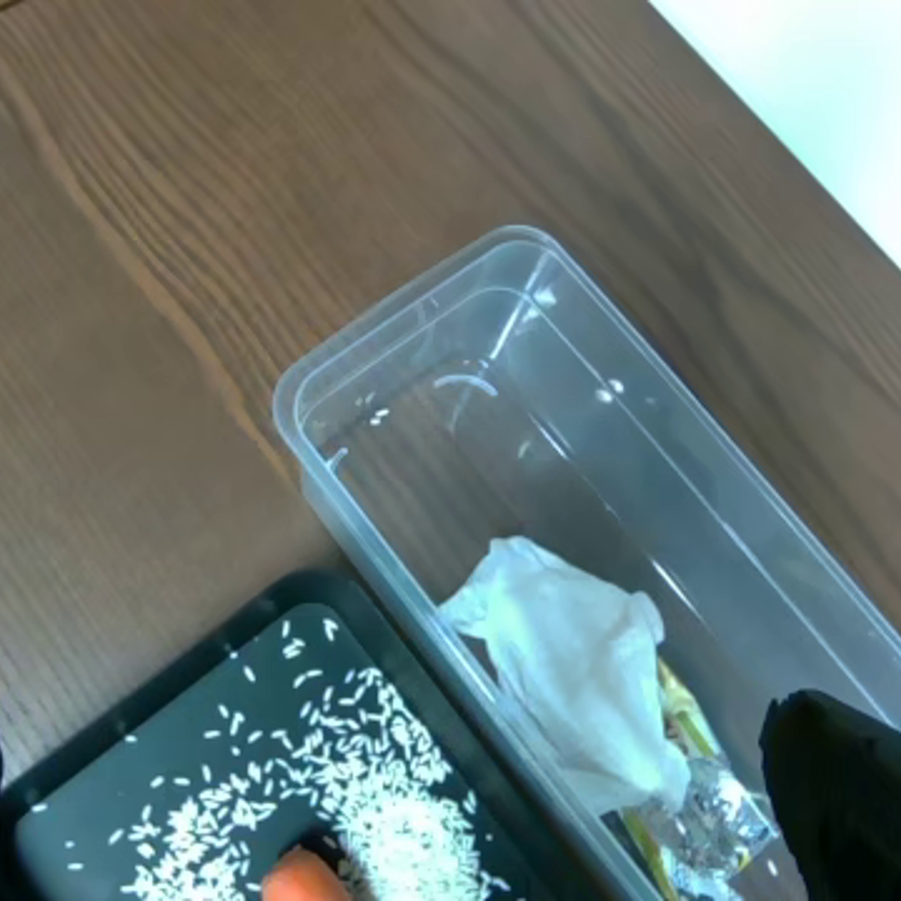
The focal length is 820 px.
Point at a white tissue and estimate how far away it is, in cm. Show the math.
Location: (569, 629)
Edge pixels: (500, 538), (680, 804)
Size in the image = √((680 - 500)² + (804 - 538)²) = 321 px
True size ≈ 13.2 cm
Depth = focal length · true size / size in the image = 820 · 13.2 / 321 = 33.7 cm
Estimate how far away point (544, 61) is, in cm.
47.7
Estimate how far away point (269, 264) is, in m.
0.413
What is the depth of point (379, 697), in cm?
35.7
